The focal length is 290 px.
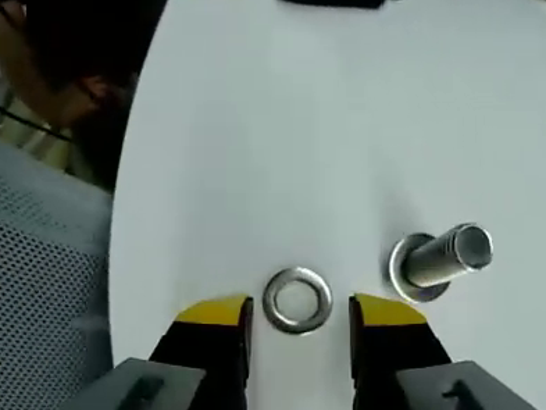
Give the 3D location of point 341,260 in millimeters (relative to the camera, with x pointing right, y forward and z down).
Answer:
(37, 157, 31)

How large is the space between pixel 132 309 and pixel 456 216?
0.676 feet

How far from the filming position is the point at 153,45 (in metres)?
0.24

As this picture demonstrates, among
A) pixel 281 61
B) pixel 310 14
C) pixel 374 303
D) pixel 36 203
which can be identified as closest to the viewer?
pixel 374 303

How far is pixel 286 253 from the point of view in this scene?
0.530ft

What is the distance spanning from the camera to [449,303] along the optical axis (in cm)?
14.0

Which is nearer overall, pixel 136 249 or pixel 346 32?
pixel 136 249

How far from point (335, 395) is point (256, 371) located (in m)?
0.04

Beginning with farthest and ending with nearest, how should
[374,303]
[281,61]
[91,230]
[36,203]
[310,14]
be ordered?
[310,14], [281,61], [91,230], [36,203], [374,303]

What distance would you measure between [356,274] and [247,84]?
0.502 feet

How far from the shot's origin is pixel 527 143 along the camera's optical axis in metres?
0.17

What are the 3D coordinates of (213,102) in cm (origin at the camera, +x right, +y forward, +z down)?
(-4.5, 20.3, -7.5)

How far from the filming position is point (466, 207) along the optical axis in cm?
15.7

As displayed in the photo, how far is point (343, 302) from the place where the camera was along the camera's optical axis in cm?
14.9

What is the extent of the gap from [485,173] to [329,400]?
174mm

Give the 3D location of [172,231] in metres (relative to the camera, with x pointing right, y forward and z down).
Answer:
(-0.061, 0.172, 0.017)

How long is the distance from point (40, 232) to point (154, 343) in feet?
0.31

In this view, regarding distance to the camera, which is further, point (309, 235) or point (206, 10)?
point (206, 10)

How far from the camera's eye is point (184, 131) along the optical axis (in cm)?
19.7

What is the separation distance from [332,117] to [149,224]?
14.0cm

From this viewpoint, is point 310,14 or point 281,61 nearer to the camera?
point 281,61

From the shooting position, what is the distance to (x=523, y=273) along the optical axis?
13.7cm

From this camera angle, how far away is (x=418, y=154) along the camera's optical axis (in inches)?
6.81
